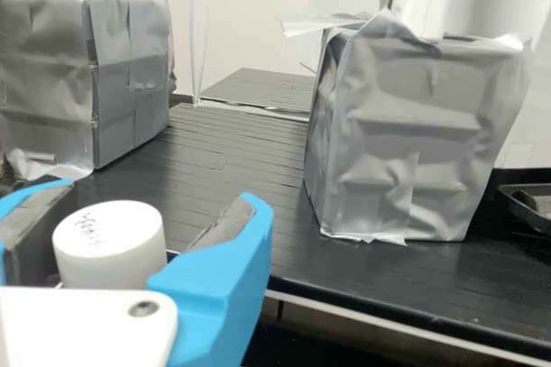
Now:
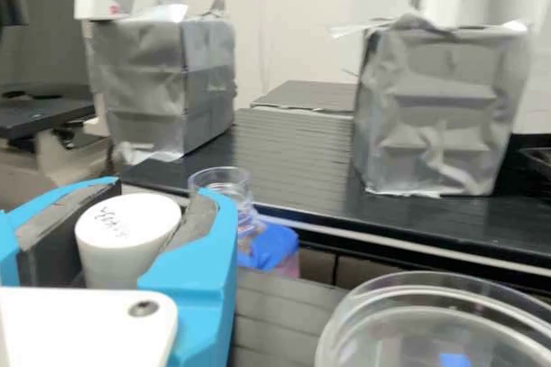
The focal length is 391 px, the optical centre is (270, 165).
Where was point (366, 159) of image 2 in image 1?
[321, 193]
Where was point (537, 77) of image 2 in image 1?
[527, 104]
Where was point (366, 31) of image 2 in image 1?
[327, 31]
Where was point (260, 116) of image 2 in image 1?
[203, 116]
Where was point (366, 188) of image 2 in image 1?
[320, 229]
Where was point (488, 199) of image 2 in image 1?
[460, 246]
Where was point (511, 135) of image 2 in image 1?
[492, 171]
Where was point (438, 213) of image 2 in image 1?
[404, 266]
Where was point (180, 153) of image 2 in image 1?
[90, 169]
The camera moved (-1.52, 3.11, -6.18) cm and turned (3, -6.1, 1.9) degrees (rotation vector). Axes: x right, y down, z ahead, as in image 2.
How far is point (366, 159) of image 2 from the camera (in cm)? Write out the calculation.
In image 1: (321, 193)
Lens distortion: small
With the camera's turn undone = (321, 193) rotated by (-3, 6.1, -1.9) degrees = (366, 212)
Parallax in y = 212 - 159 = 53 px
Pixels from centre = 212 - 165 = 47 px
Depth = (focal length × move down - pixels from centre × move ahead) / parallax = (391 × 3.11 - 47 × (-6.18)) / 53 = (1216.01 - (-290.46)) / 53 = 1506.47 / 53 = 28.4 cm
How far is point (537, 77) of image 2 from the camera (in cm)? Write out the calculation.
In image 1: (527, 104)
Lens distortion: small
With the camera's turn undone = (527, 104) rotated by (-3, 6.1, -1.9) degrees = (587, 111)
Parallax in x = 587 - 537 = 50 px
Pixels from centre = 587 - 270 = 317 px
Depth = (focal length × move right - pixels from centre × move ahead) / parallax = (391 × (-1.52) - 317 × (-6.18)) / 50 = (-594.32 - (-1959.06)) / 50 = 1364.74 / 50 = 27.3 cm
